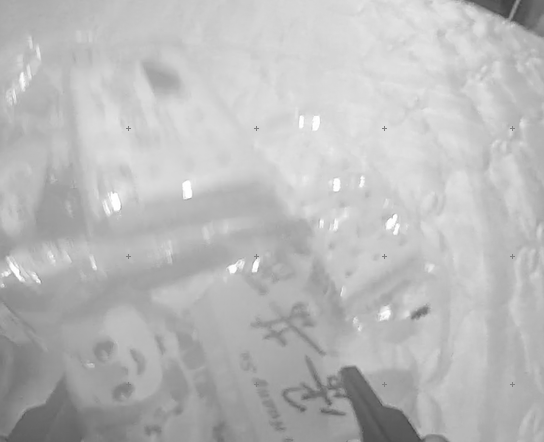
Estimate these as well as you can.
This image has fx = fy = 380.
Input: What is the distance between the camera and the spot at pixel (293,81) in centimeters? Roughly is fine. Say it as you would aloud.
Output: nineteen centimetres
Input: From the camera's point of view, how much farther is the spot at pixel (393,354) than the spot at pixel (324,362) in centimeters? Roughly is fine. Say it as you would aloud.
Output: four centimetres
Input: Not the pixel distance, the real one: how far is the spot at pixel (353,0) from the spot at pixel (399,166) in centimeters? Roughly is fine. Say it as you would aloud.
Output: eighteen centimetres
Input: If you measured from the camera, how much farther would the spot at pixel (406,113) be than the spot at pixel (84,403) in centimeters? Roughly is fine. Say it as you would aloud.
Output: eleven centimetres
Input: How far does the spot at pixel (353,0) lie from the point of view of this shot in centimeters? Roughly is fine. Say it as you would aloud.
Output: twenty-six centimetres
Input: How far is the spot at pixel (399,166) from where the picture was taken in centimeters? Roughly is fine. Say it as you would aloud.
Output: sixteen centimetres
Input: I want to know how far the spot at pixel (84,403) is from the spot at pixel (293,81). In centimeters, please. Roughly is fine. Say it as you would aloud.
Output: seventeen centimetres
